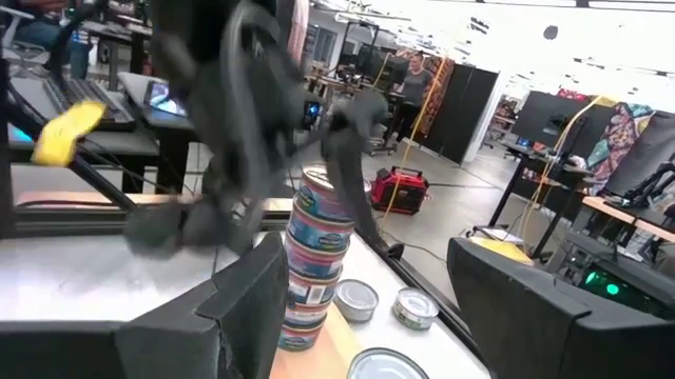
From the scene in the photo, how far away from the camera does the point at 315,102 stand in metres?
5.351

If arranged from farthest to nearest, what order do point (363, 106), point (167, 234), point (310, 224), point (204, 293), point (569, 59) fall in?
1. point (569, 59)
2. point (310, 224)
3. point (363, 106)
4. point (167, 234)
5. point (204, 293)

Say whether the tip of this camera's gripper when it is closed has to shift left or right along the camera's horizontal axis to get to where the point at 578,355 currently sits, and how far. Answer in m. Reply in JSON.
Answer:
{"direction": "right", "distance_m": 0.030}

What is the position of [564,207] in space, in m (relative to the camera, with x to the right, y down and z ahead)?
(1.909, 0.146, 2.892)

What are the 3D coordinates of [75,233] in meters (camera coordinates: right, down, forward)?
(-0.491, 0.078, 0.625)

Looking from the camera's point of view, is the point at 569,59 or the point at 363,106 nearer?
the point at 363,106

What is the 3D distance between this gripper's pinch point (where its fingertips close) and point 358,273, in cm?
68.8

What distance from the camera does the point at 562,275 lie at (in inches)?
112.13

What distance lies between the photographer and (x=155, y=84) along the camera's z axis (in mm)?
997

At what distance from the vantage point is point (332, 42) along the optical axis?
5.509 m

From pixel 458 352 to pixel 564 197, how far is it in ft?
10.034

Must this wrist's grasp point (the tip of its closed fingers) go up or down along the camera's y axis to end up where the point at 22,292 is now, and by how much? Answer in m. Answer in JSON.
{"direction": "down", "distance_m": 0.128}

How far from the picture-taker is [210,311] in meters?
0.060

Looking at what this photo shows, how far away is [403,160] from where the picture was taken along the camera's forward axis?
16.277 feet

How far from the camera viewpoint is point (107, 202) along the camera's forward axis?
2.336 feet

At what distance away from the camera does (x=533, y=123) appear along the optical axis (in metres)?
3.080

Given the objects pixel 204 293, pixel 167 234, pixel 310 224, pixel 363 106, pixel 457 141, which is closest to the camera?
pixel 204 293

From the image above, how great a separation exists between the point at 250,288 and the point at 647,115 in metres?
4.688

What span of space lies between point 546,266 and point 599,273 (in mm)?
555

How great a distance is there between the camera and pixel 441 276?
8.606 ft

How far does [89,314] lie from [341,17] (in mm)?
5850

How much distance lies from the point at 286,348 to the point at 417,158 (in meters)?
5.655

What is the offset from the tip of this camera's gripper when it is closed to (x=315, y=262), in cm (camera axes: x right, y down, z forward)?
(-4.2, 7.0, 31.3)

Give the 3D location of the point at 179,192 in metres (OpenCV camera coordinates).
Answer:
(-0.483, 0.004, 1.019)

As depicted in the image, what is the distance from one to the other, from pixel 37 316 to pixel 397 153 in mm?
5404

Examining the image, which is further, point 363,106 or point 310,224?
point 310,224

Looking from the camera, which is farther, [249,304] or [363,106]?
[363,106]
